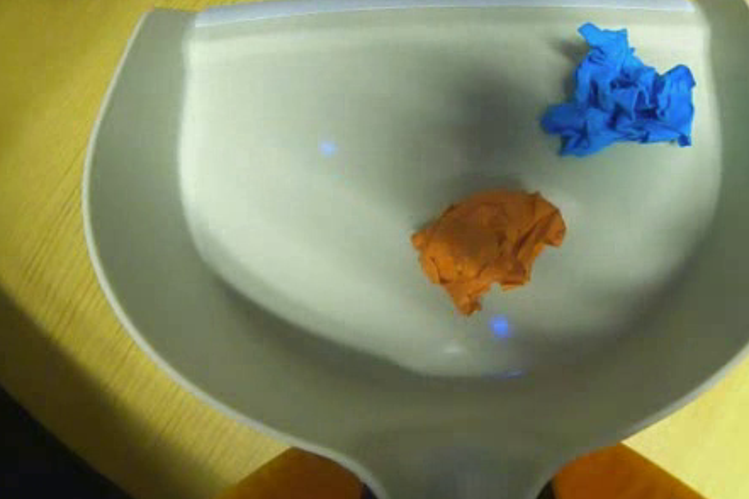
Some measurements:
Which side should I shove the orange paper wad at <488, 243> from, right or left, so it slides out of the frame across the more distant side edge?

right

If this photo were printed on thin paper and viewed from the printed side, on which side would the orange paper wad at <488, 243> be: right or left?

right

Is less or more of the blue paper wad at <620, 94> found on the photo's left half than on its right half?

less

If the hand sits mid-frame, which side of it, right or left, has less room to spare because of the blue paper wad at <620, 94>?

right

